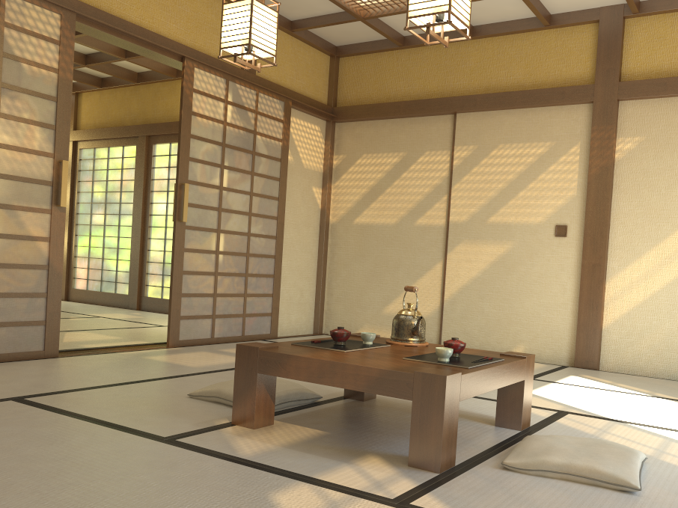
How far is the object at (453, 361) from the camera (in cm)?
287.3
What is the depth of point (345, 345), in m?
3.14
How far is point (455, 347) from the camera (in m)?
2.89
